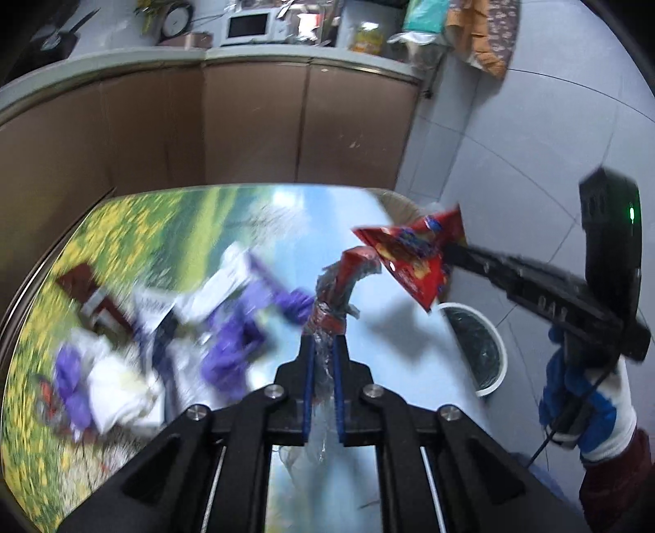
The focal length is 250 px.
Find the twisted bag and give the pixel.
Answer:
(328, 324)

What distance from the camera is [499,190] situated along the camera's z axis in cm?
56.1

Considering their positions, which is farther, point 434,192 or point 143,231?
point 434,192

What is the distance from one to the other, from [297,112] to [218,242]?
84.0cm

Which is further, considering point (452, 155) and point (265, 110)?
point (265, 110)

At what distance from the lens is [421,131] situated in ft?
2.62

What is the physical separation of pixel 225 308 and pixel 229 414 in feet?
0.50

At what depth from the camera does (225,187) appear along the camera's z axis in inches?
16.62

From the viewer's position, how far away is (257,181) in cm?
110.4

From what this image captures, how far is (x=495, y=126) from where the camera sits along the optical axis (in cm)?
53.7

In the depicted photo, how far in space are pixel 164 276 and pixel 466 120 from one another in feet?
3.32

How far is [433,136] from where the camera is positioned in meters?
0.76

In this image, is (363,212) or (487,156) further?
(487,156)

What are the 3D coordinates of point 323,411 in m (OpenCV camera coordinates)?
(0.000, 0.067, 0.113)

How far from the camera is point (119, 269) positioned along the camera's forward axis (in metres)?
0.26

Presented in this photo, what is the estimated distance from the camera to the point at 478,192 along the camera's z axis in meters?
0.66

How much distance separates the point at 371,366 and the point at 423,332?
0.249 ft

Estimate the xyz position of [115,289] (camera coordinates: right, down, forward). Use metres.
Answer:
(-0.260, 0.017, 0.234)
